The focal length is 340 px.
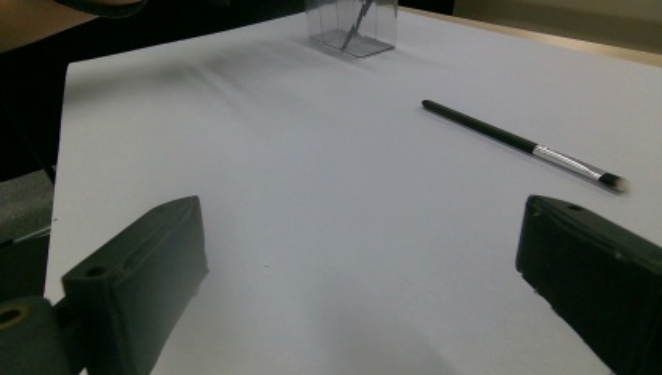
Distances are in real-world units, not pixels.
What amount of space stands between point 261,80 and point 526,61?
0.927 ft

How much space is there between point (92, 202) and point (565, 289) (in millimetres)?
268

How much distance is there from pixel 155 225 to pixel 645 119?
0.326 m

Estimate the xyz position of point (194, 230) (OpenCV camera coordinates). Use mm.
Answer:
(-34, 11, 85)

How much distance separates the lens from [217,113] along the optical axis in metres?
0.323

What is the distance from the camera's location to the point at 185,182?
0.241 metres

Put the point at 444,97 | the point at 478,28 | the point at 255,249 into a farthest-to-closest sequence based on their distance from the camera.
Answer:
the point at 478,28
the point at 444,97
the point at 255,249

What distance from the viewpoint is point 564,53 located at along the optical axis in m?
0.354

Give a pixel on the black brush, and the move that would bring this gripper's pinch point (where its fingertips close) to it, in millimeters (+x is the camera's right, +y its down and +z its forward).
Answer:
(519, 144), offset (120, -38, 118)

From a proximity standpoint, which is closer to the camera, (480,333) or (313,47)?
(480,333)

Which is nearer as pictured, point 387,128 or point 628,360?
point 628,360

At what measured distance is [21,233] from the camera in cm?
121.6

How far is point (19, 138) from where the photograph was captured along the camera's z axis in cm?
117.4

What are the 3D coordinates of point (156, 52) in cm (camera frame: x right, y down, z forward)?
(-25.6, -20.2, 50.0)

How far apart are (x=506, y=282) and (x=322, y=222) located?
0.098 meters

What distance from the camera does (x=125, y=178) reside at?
0.250 metres

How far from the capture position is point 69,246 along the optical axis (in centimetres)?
20.0

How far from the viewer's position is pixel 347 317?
14.8 cm
